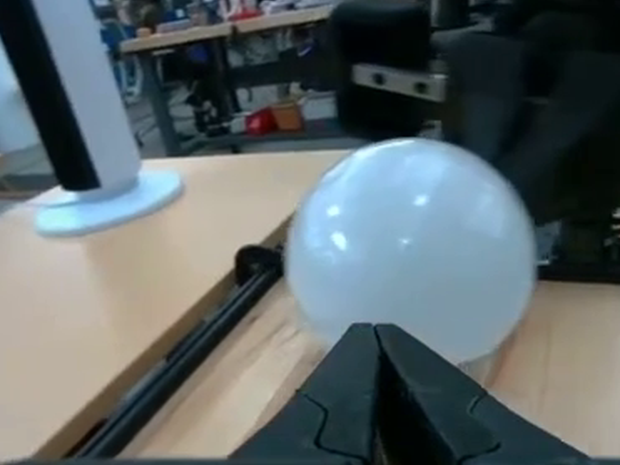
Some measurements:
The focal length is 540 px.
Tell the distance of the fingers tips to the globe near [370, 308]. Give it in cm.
about 2.3 cm

